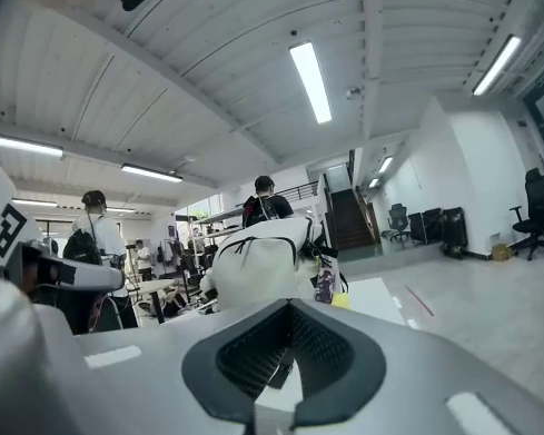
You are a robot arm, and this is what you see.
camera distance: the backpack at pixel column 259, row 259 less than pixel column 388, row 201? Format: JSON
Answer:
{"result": true}
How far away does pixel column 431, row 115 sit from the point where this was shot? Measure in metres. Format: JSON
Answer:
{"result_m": 1.906}
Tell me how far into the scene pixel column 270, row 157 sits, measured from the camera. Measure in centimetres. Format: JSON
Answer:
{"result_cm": 334.2}
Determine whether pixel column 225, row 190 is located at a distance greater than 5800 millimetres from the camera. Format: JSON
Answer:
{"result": false}
